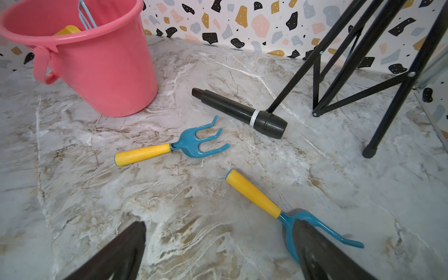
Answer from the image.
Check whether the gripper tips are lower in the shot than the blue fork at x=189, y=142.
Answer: Yes
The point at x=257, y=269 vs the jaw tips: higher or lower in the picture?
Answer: Lower
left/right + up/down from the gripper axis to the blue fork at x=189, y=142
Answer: Left: 68mm and down: 63mm
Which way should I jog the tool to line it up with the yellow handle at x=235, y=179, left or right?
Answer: Right
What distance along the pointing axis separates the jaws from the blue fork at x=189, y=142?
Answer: 225mm
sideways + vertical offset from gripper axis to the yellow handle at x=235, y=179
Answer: Right: 24mm and down: 92mm
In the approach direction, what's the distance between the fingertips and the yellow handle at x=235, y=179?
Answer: 152mm
